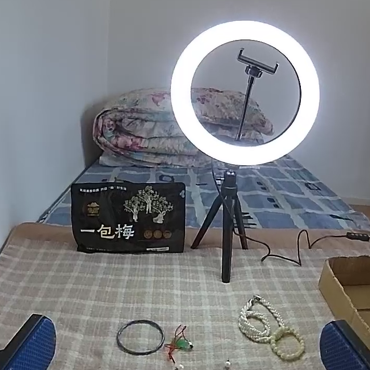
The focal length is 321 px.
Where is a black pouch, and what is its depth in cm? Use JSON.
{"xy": [129, 223], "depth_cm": 64.5}
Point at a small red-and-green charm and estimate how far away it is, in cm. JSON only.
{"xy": [177, 346], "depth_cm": 43.8}
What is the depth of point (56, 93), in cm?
90.0
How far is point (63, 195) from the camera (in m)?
1.024
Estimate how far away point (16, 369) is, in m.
0.078
